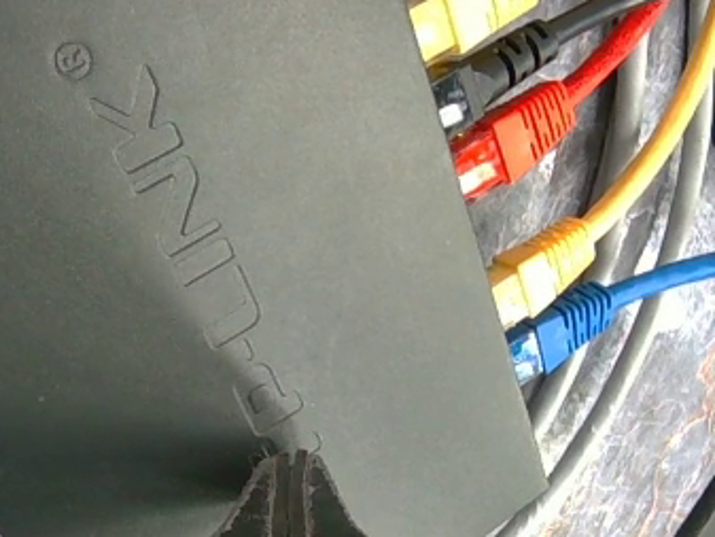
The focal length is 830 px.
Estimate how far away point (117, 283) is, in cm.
12.9
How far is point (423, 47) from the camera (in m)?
0.15
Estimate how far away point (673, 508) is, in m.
0.28
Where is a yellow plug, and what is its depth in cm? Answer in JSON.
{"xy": [544, 266], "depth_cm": 17.7}
